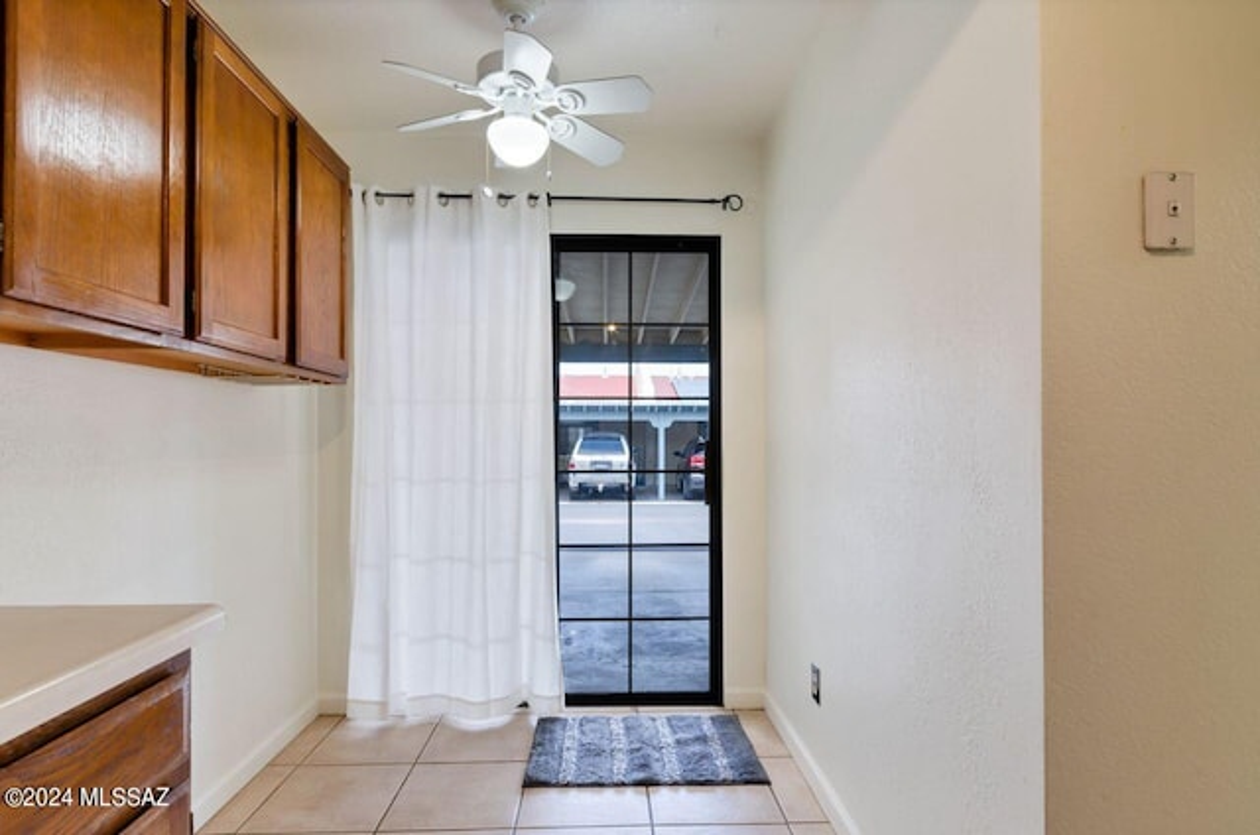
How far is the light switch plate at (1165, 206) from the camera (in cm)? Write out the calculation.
Endpoints: (1168, 171), (1168, 252)
Actual size ≈ 13.8 cm
Size in pixels = 252 − 171 = 81 px
Focal length ≈ 620 px
Distance from the camera = focal length × actual size ÷ size in pixels = 620 × 13.8 ÷ 81 = 105.6 cm
